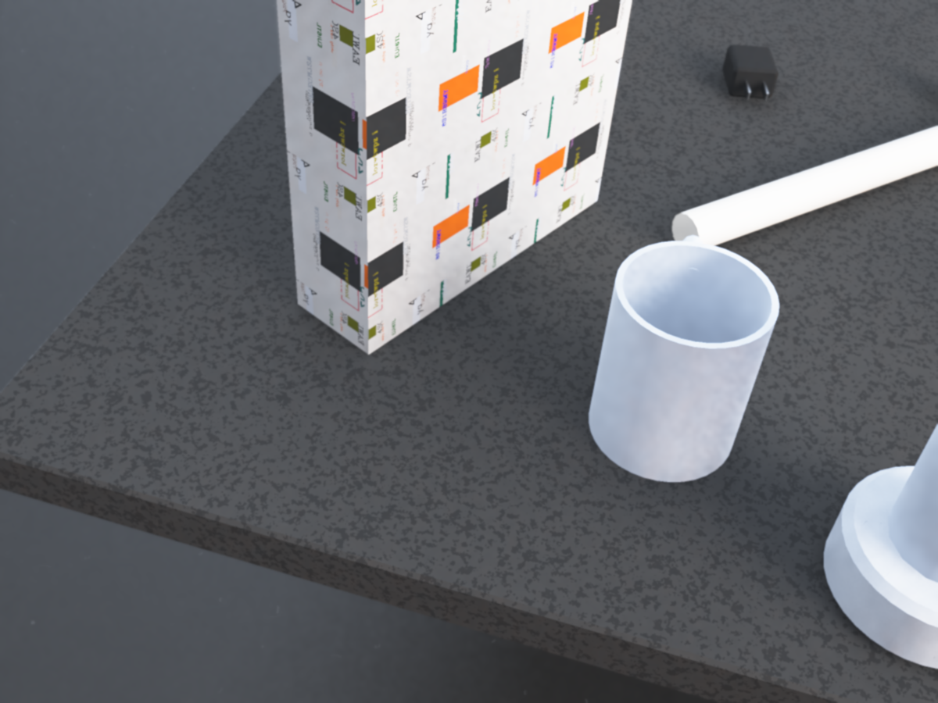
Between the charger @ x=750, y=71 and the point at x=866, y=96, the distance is 97 mm.
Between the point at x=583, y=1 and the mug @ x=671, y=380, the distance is 208 mm.
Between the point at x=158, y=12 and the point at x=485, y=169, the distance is 1728 mm.
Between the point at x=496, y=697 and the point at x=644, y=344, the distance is 718 mm.
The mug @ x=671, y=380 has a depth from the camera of 467 mm.
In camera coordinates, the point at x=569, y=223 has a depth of 655 mm.
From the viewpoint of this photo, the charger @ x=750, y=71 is 759 mm away.
